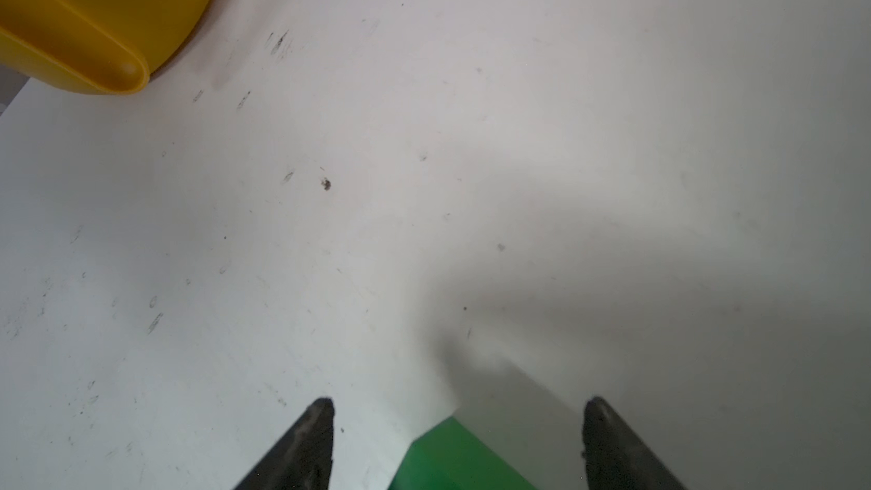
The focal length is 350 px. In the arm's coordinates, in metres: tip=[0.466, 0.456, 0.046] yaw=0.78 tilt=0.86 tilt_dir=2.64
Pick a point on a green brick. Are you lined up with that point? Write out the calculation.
Green brick: at (459, 481)
Going straight down, the gripper lands at: (485, 404)
Offset right in the picture ≈ -0.002 m
Offset up in the picture ≈ -0.015 m
Picture right, in the arm's axes = (cos(yaw), sin(yaw)) = (cos(0.78), sin(0.78)) = (0.711, 0.703)
Picture up, in the arm's axes = (-sin(yaw), cos(yaw)) = (-0.703, 0.711)
Move = offset right · picture right + offset up · picture up = -0.002 · (0.711, 0.703) + (-0.015) · (-0.703, 0.711) = (0.009, -0.012) m
New position = tip + move = (0.466, 0.456) + (0.009, -0.012) = (0.475, 0.444) m
Distance to move = √(0.009² + (-0.012)²) = 0.015 m
Lined up (within 0.02 m)? 0.015 < 0.02, so yes
